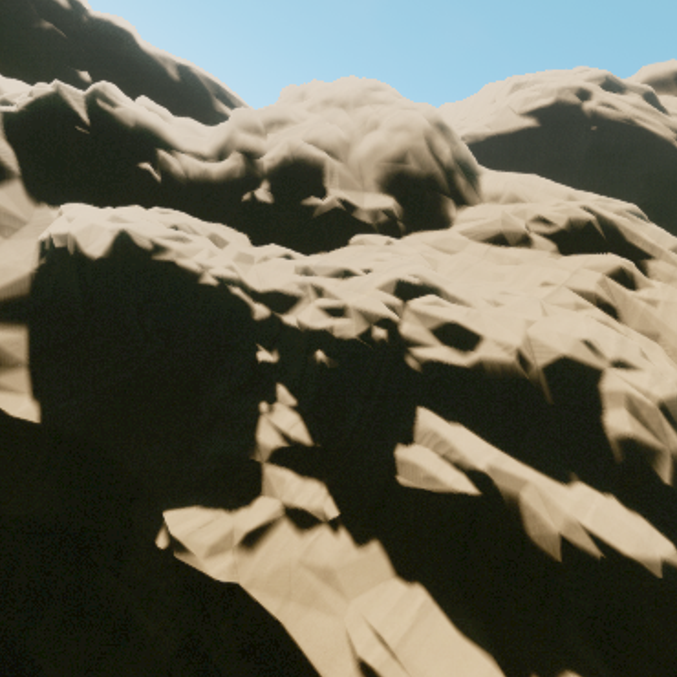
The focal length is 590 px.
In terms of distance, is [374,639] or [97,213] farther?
[97,213]

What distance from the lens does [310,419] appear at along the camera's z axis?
14.0 meters

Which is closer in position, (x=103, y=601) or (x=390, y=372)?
(x=390, y=372)

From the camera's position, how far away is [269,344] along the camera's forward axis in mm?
15663

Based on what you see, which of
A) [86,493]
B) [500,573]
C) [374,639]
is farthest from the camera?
[86,493]

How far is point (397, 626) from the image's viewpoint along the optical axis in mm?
10146

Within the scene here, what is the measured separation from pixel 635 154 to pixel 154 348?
5643 centimetres

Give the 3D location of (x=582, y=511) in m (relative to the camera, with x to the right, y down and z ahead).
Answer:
(4.58, 3.23, 10.36)

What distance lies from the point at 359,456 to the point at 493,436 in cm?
308

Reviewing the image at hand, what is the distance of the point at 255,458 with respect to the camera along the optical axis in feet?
44.1

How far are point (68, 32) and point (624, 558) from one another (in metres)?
50.1

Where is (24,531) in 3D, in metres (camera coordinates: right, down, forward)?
(-7.17, 4.50, 14.10)

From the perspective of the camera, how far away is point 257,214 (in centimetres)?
2087

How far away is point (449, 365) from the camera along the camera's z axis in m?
13.0

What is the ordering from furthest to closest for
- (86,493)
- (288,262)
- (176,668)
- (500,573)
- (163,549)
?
(288,262)
(86,493)
(176,668)
(163,549)
(500,573)

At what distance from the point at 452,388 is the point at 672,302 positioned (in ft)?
25.8

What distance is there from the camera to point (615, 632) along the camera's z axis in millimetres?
9939

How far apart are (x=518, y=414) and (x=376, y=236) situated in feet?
29.2

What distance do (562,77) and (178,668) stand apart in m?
68.2

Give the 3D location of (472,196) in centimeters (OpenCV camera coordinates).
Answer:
(516, -532, 2207)

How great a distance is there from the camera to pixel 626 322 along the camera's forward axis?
15.9 m

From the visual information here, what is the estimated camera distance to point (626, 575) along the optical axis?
32.0 ft

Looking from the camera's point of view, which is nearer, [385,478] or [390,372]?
[385,478]
